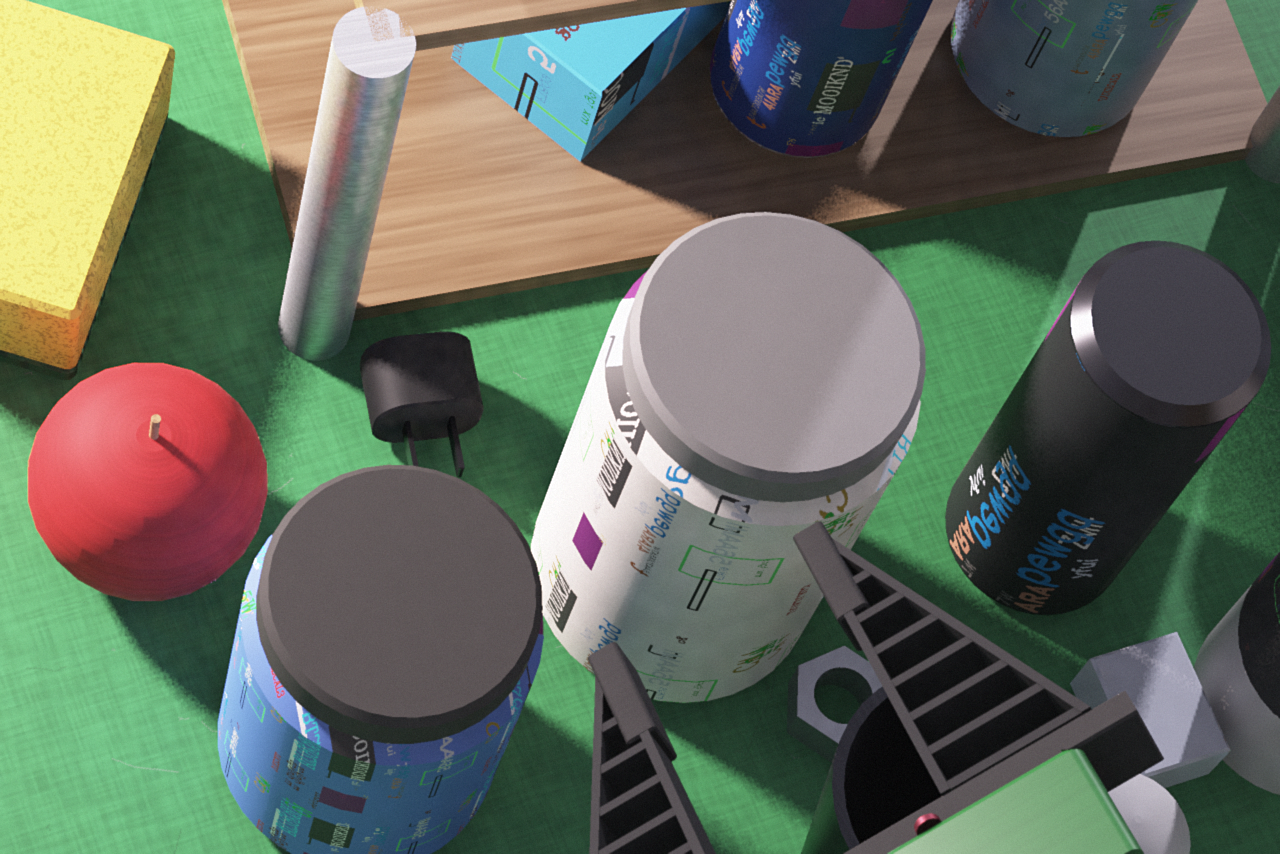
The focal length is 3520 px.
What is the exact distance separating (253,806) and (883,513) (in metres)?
0.206

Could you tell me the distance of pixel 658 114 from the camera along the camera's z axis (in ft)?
3.416

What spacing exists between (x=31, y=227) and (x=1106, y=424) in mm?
294

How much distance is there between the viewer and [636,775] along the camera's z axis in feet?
2.217

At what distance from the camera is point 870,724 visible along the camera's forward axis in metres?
0.880

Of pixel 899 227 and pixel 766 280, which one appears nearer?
pixel 766 280

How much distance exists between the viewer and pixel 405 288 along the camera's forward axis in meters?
1.001

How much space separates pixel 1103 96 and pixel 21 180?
0.316 meters

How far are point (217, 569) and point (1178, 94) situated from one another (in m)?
0.343

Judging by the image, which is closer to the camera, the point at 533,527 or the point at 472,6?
the point at 472,6

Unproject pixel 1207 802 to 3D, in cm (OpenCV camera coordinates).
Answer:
(15.9, 10.5, 98.6)

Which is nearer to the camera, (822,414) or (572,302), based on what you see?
(822,414)

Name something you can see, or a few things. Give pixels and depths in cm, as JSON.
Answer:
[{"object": "can", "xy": [1107, 425], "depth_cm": 89.5}, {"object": "nut", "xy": [805, 707], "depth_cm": 96.2}]

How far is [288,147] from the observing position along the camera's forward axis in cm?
101.4

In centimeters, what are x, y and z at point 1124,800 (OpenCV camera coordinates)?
(12.9, 10.0, 93.9)

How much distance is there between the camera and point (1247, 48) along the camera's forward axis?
43.26 inches

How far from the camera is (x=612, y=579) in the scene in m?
0.913

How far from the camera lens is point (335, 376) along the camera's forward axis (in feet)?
3.262
